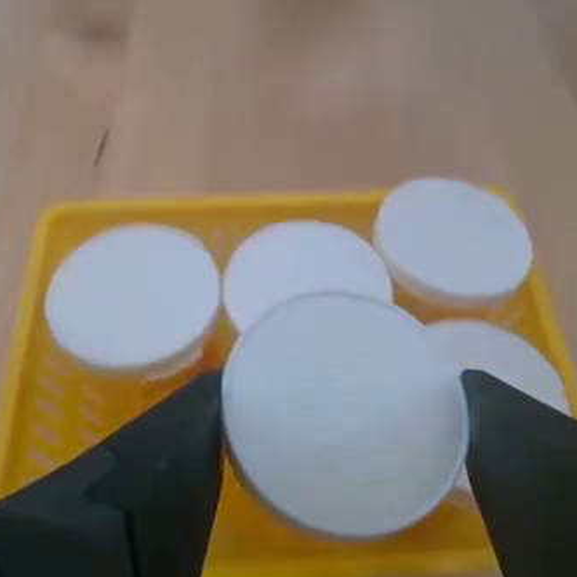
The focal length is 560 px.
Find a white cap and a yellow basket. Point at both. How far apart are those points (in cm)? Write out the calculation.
White cap: pixel (305, 258), depth ≈ 15.1 cm
Yellow basket: pixel (56, 417), depth ≈ 14.7 cm
Offset across the image ≈ 7.8 cm
Depth offset = 15.1 − 14.7 = 0.4 cm
Distance = √(offset across the image² + depth offset²) = √(7.8² + 0.4²) = 7.8 cm
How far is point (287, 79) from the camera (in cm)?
28.3
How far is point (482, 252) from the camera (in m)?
0.153
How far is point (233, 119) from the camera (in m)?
0.268
